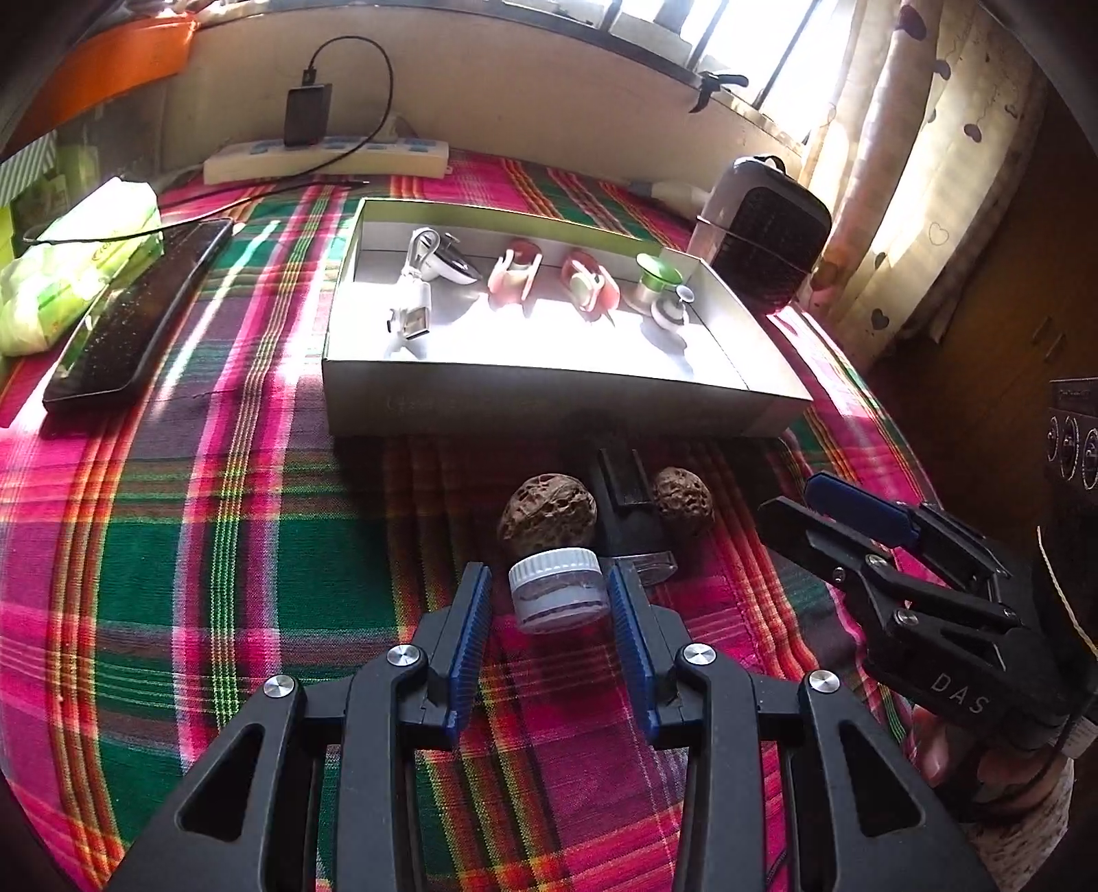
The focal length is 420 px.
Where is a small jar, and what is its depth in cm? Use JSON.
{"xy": [558, 589], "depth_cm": 11.2}
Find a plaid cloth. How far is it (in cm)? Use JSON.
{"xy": [196, 546], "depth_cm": 10.1}
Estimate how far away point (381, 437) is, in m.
0.146
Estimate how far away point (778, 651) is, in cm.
14.6
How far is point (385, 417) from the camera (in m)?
0.139
